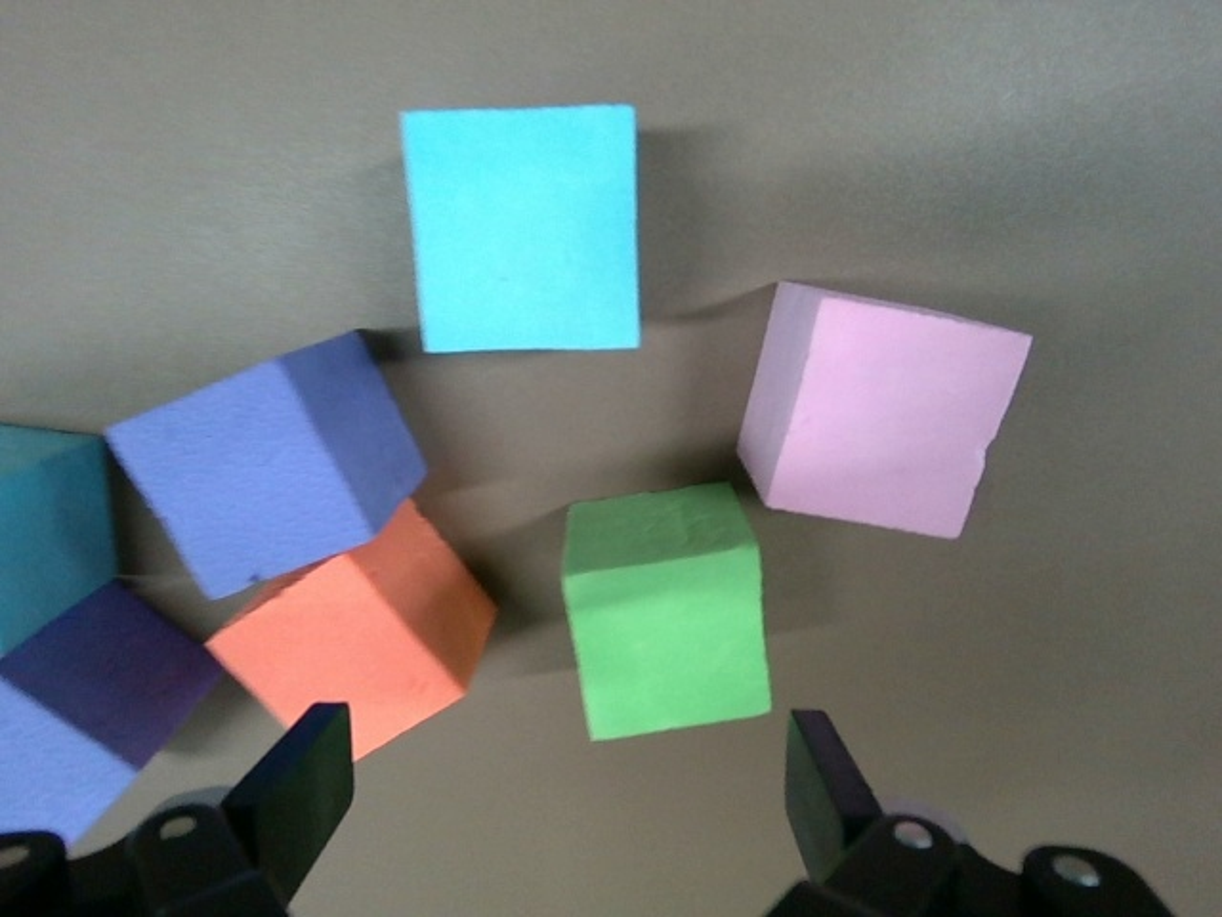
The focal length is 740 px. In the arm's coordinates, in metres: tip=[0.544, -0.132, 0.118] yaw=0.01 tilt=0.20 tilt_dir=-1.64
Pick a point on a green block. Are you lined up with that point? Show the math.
Green block: at (663, 587)
Spot straight below the gripper: (586, 608)
Gap right in the image ≈ 0.024 m
Gap up in the image ≈ 0.006 m
Image right, in the arm's axes = (cos(yaw), sin(yaw)) = (cos(0.01), sin(0.01)) = (1.000, 0.010)
Image up, in the arm's axes = (-sin(yaw), cos(yaw)) = (-0.010, 1.000)
Move = gap right × image right + gap up × image up = 0.024 × (1.000, 0.010) + 0.006 × (-0.010, 1.000) = (0.024, 0.006) m
Target = tip + move = (0.544, -0.132) + (0.024, 0.006) = (0.568, -0.126) m
Length of the move = √(0.024² + 0.006²) = 0.025 m
Lined up (within 0.02 m)? 0.025 ≥ 0.02, so no
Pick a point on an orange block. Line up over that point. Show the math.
Orange block: at (379, 629)
Spot straight below the gripper: (586, 608)
Gap right in the image ≈ -0.066 m
Gap up in the image ≈ -0.007 m
Image right, in the arm's axes = (cos(yaw), sin(yaw)) = (cos(0.01), sin(0.01)) = (1.000, 0.010)
Image up, in the arm's axes = (-sin(yaw), cos(yaw)) = (-0.010, 1.000)
Move = gap right × image right + gap up × image up = -0.066 × (1.000, 0.010) + (-0.007) × (-0.010, 1.000) = (-0.066, -0.008) m
Target = tip + move = (0.544, -0.132) + (-0.066, -0.008) = (0.478, -0.140) m
Length of the move = √((-0.066)² + (-0.008)²) = 0.066 m
Already lined up (within 0.02 m)? 0.066 ≥ 0.02, so no
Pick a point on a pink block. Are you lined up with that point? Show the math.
Pink block: at (881, 400)
Spot straight below the gripper: (586, 608)
Gap right in the image ≈ 0.085 m
Gap up in the image ≈ 0.064 m
Image right, in the arm's axes = (cos(yaw), sin(yaw)) = (cos(0.01), sin(0.01)) = (1.000, 0.010)
Image up, in the arm's axes = (-sin(yaw), cos(yaw)) = (-0.010, 1.000)
Move = gap right × image right + gap up × image up = 0.085 × (1.000, 0.010) + 0.064 × (-0.010, 1.000) = (0.084, 0.065) m
Target = tip + move = (0.544, -0.132) + (0.084, 0.065) = (0.628, -0.067) m
Length of the move = √(0.084² + 0.065²) = 0.106 m
Lined up (within 0.02 m)? 0.106 ≥ 0.02, so no
